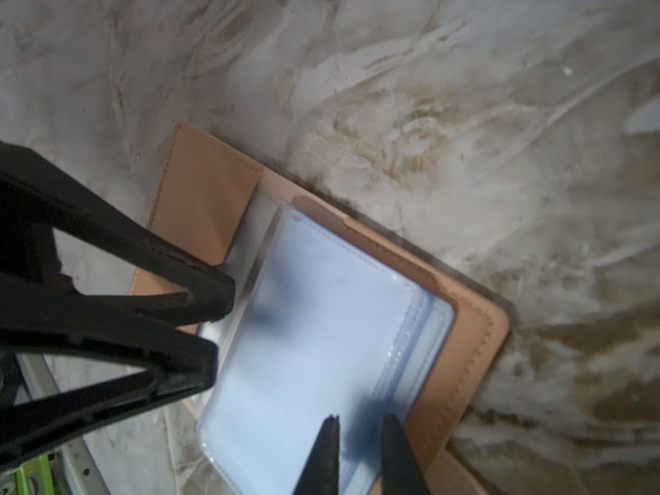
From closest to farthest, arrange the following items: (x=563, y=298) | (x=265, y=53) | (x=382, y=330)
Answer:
(x=563, y=298) → (x=382, y=330) → (x=265, y=53)

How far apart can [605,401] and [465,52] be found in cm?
9.5

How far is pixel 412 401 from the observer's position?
0.305 feet

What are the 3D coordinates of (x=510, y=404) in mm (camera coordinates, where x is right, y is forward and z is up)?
(48, 83, -39)

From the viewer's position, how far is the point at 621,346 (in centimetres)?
7.1

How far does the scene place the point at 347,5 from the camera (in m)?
0.121

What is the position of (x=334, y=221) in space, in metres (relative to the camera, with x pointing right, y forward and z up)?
(0.002, 0.117, 0.009)

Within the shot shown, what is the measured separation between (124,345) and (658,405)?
124 millimetres

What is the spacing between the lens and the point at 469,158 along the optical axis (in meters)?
0.093

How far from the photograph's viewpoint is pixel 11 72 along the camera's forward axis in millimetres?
336

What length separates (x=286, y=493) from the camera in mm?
117

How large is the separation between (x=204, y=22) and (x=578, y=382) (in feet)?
0.675

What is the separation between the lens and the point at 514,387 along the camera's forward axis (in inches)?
3.26

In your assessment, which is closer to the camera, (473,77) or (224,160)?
(473,77)

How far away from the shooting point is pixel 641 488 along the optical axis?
6.7 cm

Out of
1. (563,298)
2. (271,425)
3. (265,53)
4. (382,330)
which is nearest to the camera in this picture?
(563,298)

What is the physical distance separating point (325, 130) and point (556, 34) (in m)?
0.075

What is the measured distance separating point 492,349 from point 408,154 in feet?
0.197

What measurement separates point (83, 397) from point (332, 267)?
76mm

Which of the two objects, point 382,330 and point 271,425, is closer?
point 382,330

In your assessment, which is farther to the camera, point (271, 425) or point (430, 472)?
point (271, 425)

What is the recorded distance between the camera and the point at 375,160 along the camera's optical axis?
0.111 m

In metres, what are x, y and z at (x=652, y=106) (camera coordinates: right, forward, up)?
(0.076, 0.070, 0.031)
